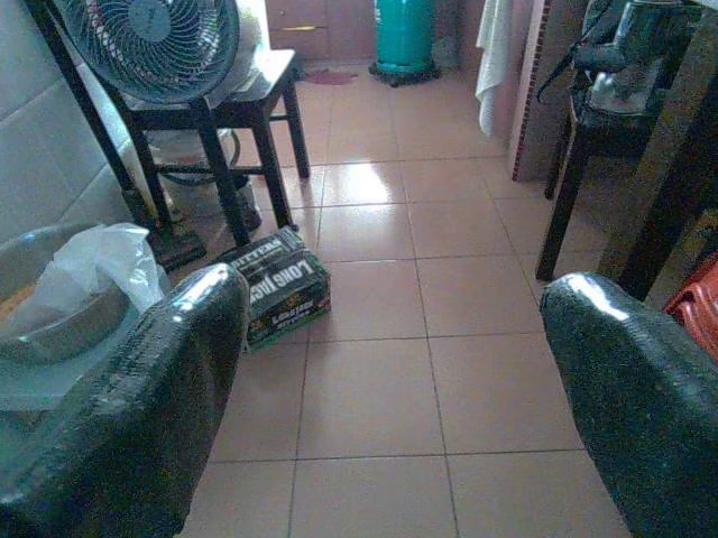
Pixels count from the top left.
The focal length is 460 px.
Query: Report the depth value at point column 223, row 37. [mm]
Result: 688 mm
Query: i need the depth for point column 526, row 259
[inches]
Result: 46.7 in
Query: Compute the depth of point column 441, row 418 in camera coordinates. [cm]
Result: 87.7 cm
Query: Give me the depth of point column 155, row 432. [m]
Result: 0.062 m
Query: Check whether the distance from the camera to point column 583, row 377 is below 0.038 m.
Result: Nope
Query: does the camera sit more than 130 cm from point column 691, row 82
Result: Nope
